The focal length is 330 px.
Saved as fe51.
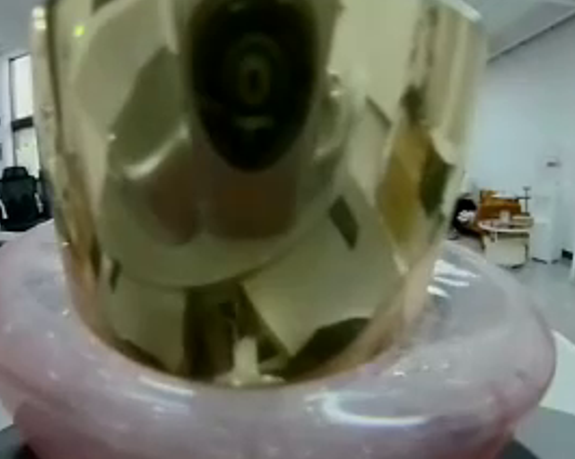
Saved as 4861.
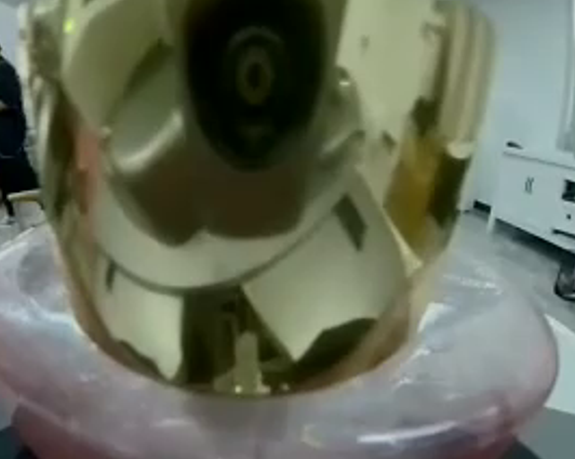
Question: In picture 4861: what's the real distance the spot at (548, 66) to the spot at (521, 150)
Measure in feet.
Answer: The distance is about 3.0 feet.

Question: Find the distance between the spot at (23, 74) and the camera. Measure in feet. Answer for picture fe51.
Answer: About 19.7 feet from the camera.

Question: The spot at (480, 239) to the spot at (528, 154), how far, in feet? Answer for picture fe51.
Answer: 4.2 feet

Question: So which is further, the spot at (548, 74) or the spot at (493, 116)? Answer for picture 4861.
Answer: The spot at (493, 116), I'd say.

